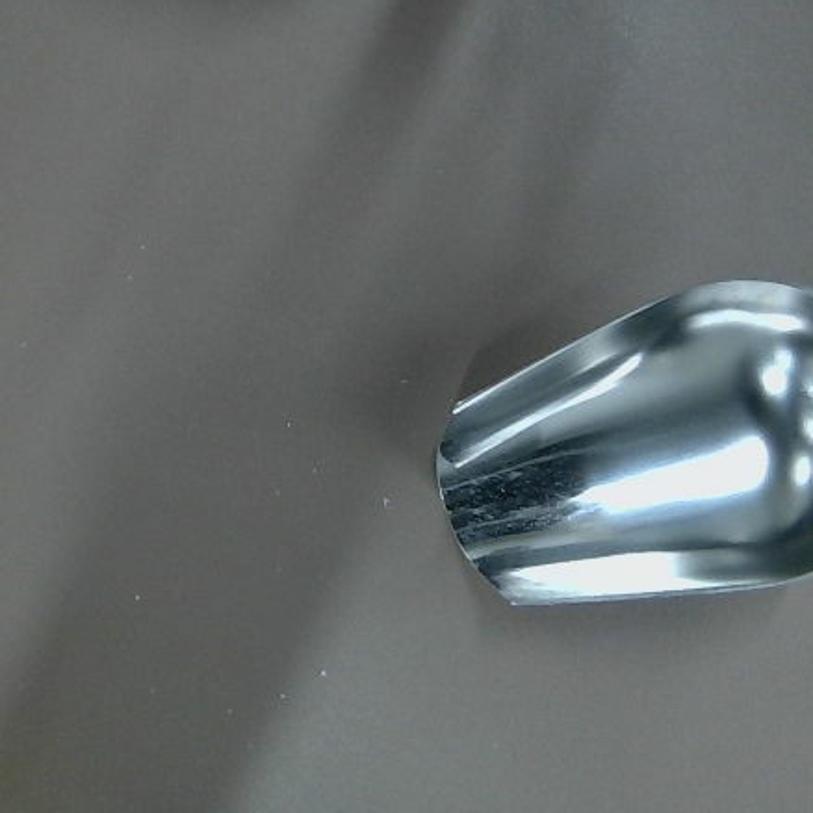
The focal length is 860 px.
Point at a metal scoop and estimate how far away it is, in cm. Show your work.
Position in the image: (715, 442)
Edges: (715, 284), (737, 587)
Span in pixels = √((737 - 715)² + (587 - 284)²) = 304 px
Real span ≈ 9.6 cm
Depth = focal length · real span / span in pixels = 860 · 9.6 / 304 = 27.2 cm
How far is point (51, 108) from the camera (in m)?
0.31
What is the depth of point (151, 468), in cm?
29.8
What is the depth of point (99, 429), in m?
0.30
